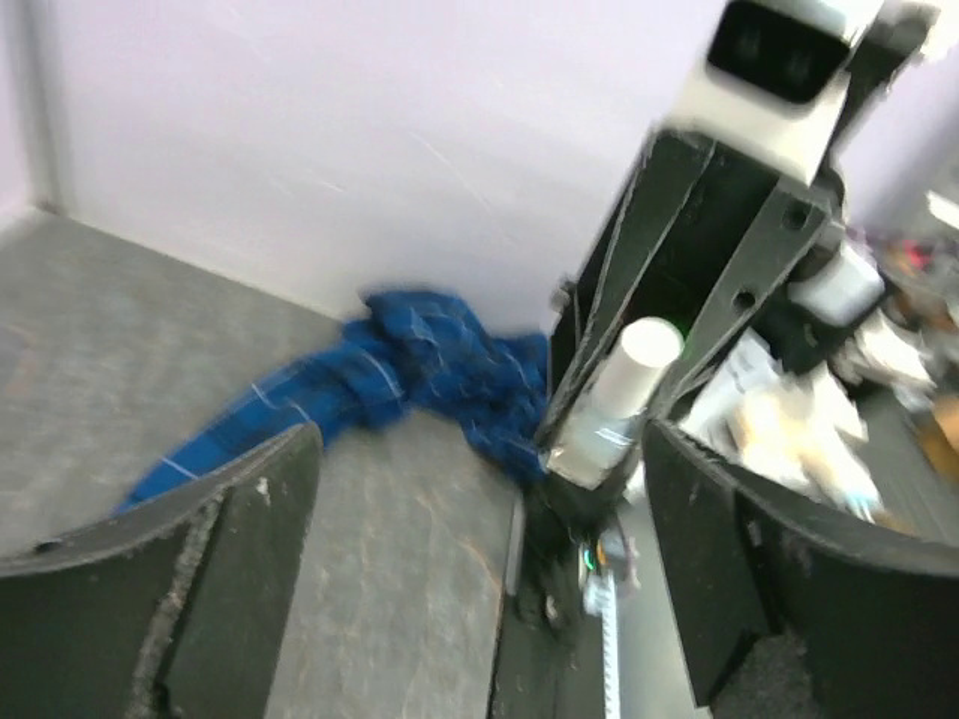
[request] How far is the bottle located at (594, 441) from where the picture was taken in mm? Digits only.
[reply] 189
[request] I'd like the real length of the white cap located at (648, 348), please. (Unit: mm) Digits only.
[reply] 34
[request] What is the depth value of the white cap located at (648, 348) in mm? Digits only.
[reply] 164
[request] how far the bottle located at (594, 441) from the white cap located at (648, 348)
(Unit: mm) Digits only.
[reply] 40
